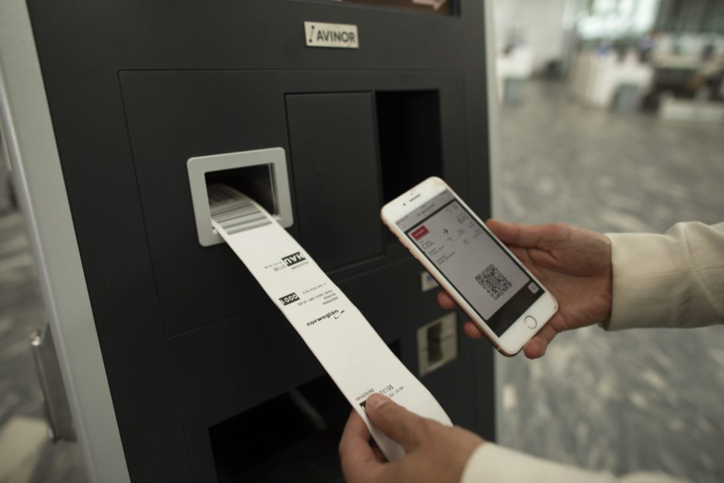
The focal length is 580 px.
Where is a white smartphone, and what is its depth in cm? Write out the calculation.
Pixel: (470, 264)
Opposite edges: (404, 194), (535, 332)
Apparent size = sqrt((535 - 404)^2 + (332 - 194)^2) = 190 px
True size: about 13.5 cm
Distance = focal length * true size / apparent size = 580 * 13.5 / 190 = 41.2 cm
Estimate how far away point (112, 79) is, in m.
0.304
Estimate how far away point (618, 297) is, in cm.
45.1
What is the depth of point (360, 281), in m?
0.418
